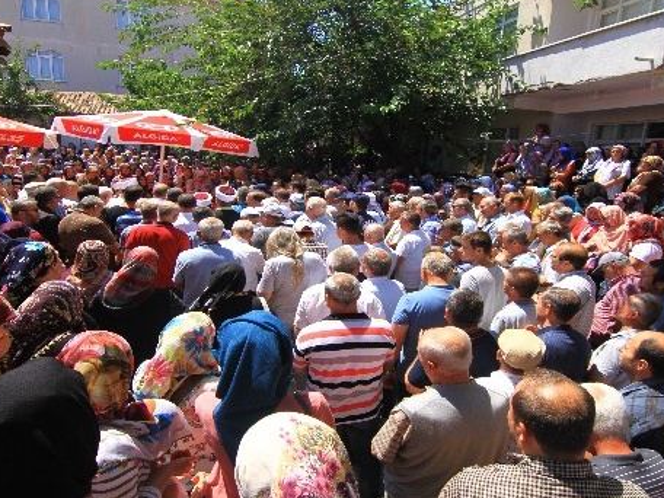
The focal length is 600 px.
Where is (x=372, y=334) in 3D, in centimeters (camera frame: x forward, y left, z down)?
(356, -24, 50)

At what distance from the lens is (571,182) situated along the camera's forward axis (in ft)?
35.6

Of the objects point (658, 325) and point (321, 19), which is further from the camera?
point (321, 19)

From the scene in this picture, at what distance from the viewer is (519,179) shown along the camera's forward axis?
461 inches

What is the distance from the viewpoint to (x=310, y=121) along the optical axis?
44.8 feet

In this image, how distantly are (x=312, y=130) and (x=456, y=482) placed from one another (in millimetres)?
12874

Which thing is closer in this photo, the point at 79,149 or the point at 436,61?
the point at 436,61

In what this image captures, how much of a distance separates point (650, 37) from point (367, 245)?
7.06 meters

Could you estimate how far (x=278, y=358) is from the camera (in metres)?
2.54

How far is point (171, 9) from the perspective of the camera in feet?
53.1

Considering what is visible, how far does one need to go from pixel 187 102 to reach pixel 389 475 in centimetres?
1405

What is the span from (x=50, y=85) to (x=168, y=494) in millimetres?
35848

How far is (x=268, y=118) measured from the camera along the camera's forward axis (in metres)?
15.1

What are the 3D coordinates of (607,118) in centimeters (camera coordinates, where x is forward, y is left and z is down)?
(1265, -594, -281)

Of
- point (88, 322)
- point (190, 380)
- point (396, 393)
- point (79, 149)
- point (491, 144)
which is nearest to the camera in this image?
point (190, 380)

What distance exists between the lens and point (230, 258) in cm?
526

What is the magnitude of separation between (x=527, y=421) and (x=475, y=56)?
1336cm

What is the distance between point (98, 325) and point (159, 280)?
1.50 metres

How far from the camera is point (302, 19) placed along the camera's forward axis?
1347cm

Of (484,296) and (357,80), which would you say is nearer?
(484,296)

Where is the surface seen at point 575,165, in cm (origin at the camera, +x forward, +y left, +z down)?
(1115, -461, -158)

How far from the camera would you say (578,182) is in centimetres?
1056

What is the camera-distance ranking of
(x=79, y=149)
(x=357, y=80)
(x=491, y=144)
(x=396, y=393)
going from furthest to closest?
(x=79, y=149), (x=491, y=144), (x=357, y=80), (x=396, y=393)
